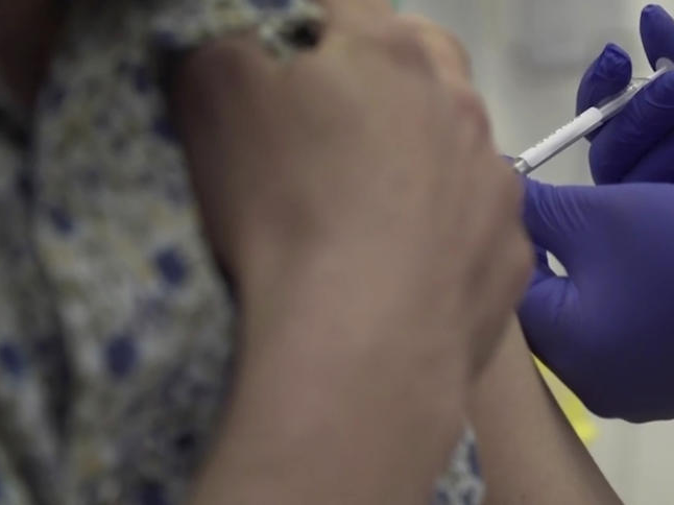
Operator: What's the distance from my viewpoint to pixel x=346, y=81 (cm)?
Robot: 51.9
Operator: Does the camera see pixel x=322, y=127 at a greater distance than pixel x=638, y=245? Reply YES or NO.
Robot: NO.
Operator: I'd like the distance from the camera to the syringe located at x=585, y=123. [cm]
Robot: 78.8
Operator: Can you tell how far pixel x=25, y=405 is from the camera (cm)?
Robot: 48.4
